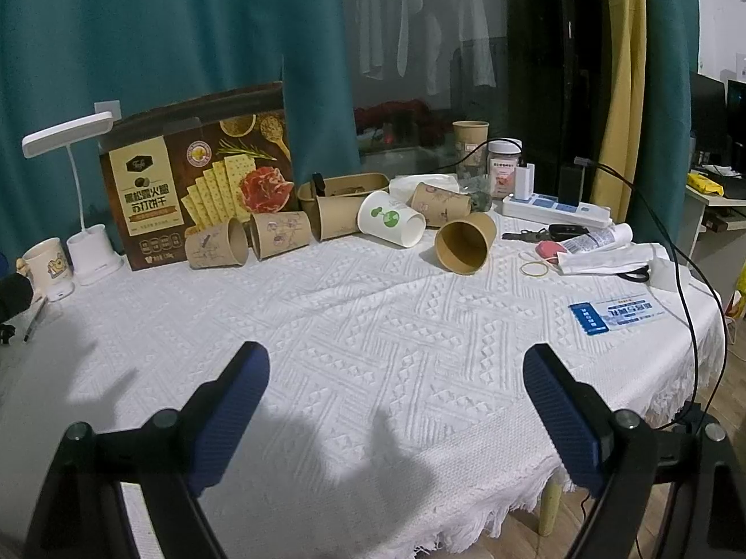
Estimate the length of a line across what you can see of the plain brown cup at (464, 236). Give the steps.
Real span ≈ 7.3 cm
Opposite edges: (458, 218), (477, 271)
Apparent span = √((477 - 458)² + (271 - 218)²) = 56 px
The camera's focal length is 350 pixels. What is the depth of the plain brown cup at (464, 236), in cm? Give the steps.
Depth = focal length · real span / apparent span = 350 · 7.3 / 56 = 45.6 cm
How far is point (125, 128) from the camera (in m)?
0.411
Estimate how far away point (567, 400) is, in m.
0.078
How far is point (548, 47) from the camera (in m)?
0.957
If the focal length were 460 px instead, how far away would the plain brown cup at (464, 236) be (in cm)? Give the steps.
Depth = focal length · real span / apparent span = 460 · 7.3 / 56 = 60.0 cm
